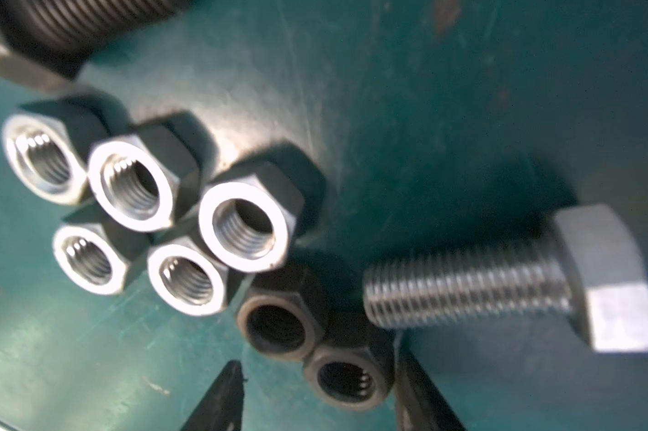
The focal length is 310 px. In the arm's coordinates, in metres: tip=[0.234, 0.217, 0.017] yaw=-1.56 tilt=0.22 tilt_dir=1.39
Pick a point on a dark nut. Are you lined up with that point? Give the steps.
Dark nut: at (349, 379)
Spot straight below the gripper: (320, 391)
Gap right in the image ≈ 0.009 m
Gap up in the image ≈ 0.007 m
Image right, in the arm's axes = (cos(yaw), sin(yaw)) = (cos(-1.56), sin(-1.56)) = (0.011, -1.000)
Image up, in the arm's axes = (-sin(yaw), cos(yaw)) = (1.000, 0.011)
Move = gap right * image right + gap up * image up = 0.009 * (0.011, -1.000) + 0.007 * (1.000, 0.011) = (0.007, -0.009) m
Goal = tip + move = (0.234, 0.217) + (0.007, -0.009) = (0.241, 0.208) m
Distance to move = sqrt(0.007^2 + (-0.009)^2) = 0.011 m
Lined up (within 0.02 m)? 0.011 < 0.02, so yes
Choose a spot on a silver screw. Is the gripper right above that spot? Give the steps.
Silver screw: at (476, 287)
Spot straight below the gripper: (320, 391)
Gap right in the image ≈ 0.033 m
Gap up in the image ≈ 0.047 m
Image right, in the arm's axes = (cos(yaw), sin(yaw)) = (cos(-1.56), sin(-1.56)) = (0.011, -1.000)
Image up, in the arm's axes = (-sin(yaw), cos(yaw)) = (1.000, 0.011)
Move = gap right * image right + gap up * image up = 0.033 * (0.011, -1.000) + 0.047 * (1.000, 0.011) = (0.047, -0.032) m
Goal = tip + move = (0.234, 0.217) + (0.047, -0.032) = (0.281, 0.185) m
Distance to move = sqrt(0.047^2 + (-0.032)^2) = 0.057 m
Lined up (within 0.02 m)? 0.057 >= 0.02, so no
